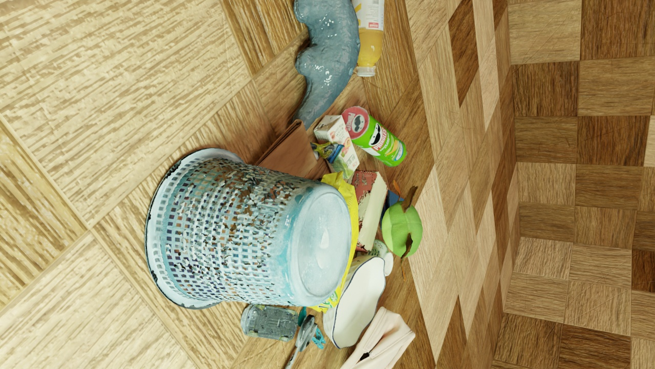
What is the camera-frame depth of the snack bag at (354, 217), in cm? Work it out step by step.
Opposite edges: (339, 171), (325, 312)
True size across the view ≈ 24.8 cm
Size in pixels = √((339 − 325)² + (312 − 171)²) = 142 px
Focal length ≈ 470 px
Distance = focal length × true size ÷ size in pixels = 470 × 24.8 ÷ 142 = 82.1 cm
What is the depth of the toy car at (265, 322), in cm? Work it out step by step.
Opposite edges: (240, 318), (297, 327)
True size across the view ≈ 9.5 cm
Size in pixels = √((297 − 240)² + (327 − 318)²) = 58 px
Distance = focal length × true size ÷ size in pixels = 470 × 9.5 ÷ 58 = 77.0 cm
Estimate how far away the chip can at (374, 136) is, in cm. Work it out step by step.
Opposite edges: (343, 111), (401, 162)
True size across the view ≈ 17.1 cm
Size in pixels = √((401 − 343)² + (162 − 111)²) = 77 px
Distance = focal length × true size ÷ size in pixels = 470 × 17.1 ÷ 77 = 104.4 cm
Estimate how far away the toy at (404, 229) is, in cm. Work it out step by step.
Opposite edges: (392, 192), (401, 263)
True size across the view ≈ 15.7 cm
Size in pixels = √((401 − 392)² + (263 − 192)²) = 72 px
Distance = focal length × true size ÷ size in pixels = 470 × 15.7 ÷ 72 = 102.5 cm
